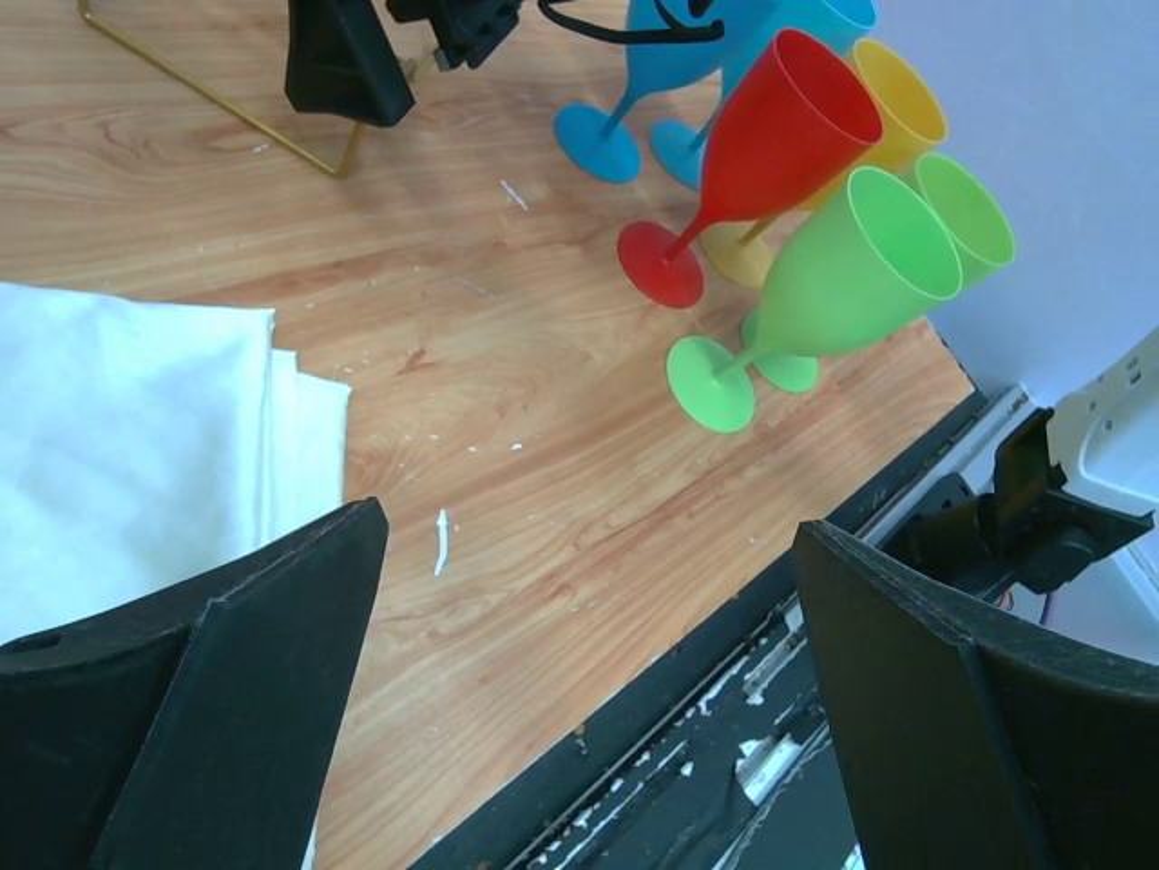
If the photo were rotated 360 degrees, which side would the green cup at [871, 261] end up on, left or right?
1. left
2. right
2. right
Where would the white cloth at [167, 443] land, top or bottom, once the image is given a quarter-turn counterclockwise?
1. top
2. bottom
2. bottom
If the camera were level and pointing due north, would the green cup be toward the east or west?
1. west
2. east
2. east
